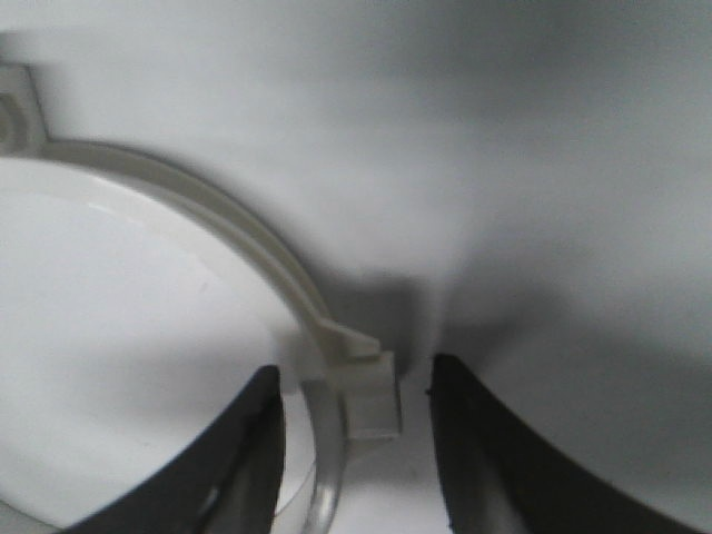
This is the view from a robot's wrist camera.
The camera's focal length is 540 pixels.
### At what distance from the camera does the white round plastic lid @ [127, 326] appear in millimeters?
around 120 mm

